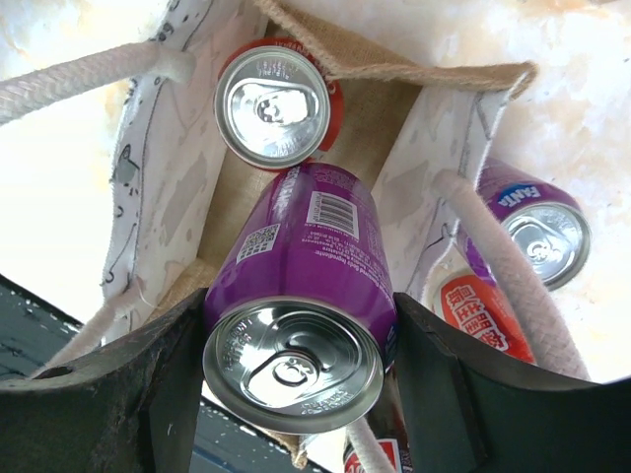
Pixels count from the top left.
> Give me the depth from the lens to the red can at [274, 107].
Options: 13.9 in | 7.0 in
7.0 in
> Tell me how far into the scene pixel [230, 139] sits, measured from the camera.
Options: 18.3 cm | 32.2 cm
18.3 cm
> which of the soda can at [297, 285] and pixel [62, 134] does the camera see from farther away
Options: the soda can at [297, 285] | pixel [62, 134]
pixel [62, 134]
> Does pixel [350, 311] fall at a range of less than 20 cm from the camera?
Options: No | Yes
Yes
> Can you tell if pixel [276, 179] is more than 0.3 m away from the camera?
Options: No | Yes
No
